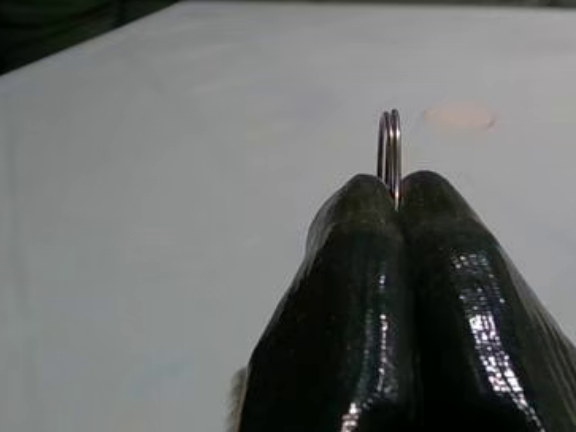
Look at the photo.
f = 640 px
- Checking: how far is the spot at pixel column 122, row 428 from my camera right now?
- 19.7 centimetres.
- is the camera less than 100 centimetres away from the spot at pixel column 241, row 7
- Yes
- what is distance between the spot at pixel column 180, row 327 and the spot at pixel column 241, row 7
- About 62.1 centimetres.
